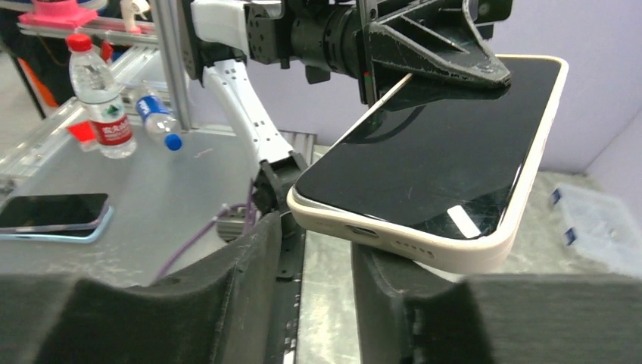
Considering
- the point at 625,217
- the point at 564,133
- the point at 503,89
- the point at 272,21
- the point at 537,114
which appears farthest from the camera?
the point at 564,133

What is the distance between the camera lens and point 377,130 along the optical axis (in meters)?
0.14

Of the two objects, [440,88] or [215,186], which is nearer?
[440,88]

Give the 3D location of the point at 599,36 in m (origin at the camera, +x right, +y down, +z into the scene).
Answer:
(0.527, -0.277, 0.627)

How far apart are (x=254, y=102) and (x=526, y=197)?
1.494 ft

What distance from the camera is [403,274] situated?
0.263ft

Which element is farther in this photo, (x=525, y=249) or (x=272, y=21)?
(x=525, y=249)

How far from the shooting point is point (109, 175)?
61.2cm

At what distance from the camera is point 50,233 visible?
1.609ft

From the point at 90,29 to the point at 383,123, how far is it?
125.3cm

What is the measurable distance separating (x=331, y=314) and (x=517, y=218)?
1.392 ft

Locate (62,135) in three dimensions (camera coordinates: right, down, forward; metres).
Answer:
(-0.554, -0.094, 0.680)

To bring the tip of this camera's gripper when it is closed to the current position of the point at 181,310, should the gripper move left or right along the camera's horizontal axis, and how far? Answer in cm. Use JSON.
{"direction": "left", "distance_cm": 1.6}

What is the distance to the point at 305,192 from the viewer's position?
0.12m

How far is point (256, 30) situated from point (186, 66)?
252mm

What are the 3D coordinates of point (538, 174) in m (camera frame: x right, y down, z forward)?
(0.518, -0.014, 0.797)

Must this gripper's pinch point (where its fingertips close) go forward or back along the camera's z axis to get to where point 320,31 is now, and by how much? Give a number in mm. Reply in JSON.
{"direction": "forward", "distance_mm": 118}

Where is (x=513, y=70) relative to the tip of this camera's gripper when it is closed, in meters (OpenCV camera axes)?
(0.100, -0.074, 0.015)

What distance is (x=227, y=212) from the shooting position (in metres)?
0.57

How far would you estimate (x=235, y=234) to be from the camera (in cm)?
53.8

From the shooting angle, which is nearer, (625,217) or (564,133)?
(625,217)

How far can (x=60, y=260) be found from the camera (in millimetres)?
474

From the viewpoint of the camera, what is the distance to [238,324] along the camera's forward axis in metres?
0.08

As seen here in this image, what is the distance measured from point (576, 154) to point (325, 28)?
2.743ft

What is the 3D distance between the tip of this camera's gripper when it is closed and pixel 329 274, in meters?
0.39

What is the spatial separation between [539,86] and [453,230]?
99 millimetres

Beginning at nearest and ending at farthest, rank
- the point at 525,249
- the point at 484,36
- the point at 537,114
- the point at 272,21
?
the point at 537,114, the point at 484,36, the point at 272,21, the point at 525,249
